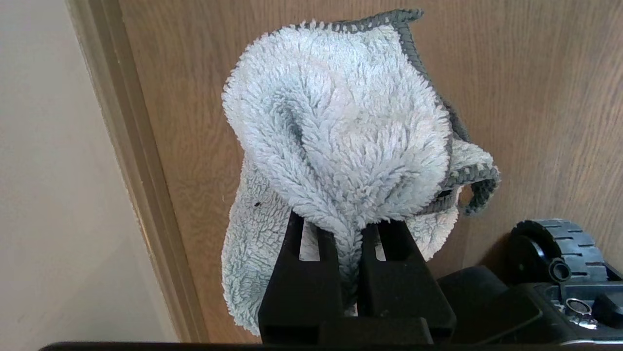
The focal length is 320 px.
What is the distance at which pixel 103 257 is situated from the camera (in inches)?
15.35

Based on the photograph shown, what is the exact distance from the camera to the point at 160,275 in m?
0.499

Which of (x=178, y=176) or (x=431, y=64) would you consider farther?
(x=178, y=176)

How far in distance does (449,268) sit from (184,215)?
18.71 inches

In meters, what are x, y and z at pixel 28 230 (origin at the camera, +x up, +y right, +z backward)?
(-0.044, -0.257, -0.288)

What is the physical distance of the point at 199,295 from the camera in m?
0.611

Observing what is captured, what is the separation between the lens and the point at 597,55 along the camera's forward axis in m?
0.420

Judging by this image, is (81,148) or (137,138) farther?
(137,138)

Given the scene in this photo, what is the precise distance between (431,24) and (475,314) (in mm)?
368

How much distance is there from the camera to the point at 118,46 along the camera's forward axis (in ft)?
1.309

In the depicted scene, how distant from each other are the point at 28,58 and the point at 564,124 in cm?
65.3

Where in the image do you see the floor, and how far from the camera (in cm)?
(535,73), 43.1 cm

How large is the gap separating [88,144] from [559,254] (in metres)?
0.609

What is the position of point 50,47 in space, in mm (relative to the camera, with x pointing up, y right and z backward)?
(135, -259, -315)

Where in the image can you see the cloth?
(340, 131)

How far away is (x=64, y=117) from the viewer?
330mm

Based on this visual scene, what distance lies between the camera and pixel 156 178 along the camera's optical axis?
0.477m

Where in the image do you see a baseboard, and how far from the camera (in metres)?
(132, 171), 0.431 metres

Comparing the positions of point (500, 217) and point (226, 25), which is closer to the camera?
point (226, 25)

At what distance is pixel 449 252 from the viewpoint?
558 millimetres
